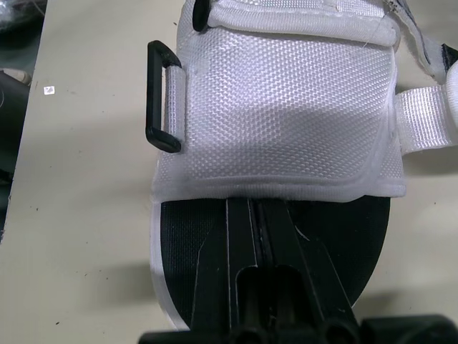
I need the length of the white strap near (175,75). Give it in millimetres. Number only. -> 23
